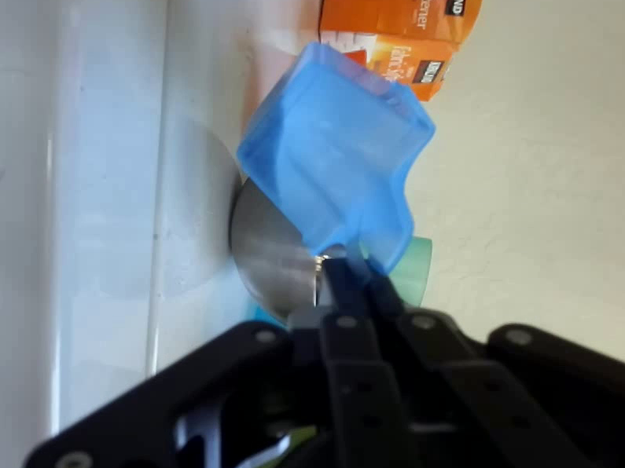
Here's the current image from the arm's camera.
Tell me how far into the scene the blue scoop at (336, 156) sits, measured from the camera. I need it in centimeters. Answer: 16.0 centimeters
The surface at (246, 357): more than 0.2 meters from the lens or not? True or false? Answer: false
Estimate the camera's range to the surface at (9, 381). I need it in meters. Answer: 0.160 meters
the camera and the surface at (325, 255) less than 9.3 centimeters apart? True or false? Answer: false
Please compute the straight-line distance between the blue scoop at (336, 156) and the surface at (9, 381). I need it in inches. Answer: 4.5 inches
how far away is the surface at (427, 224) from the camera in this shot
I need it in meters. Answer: 0.861 meters
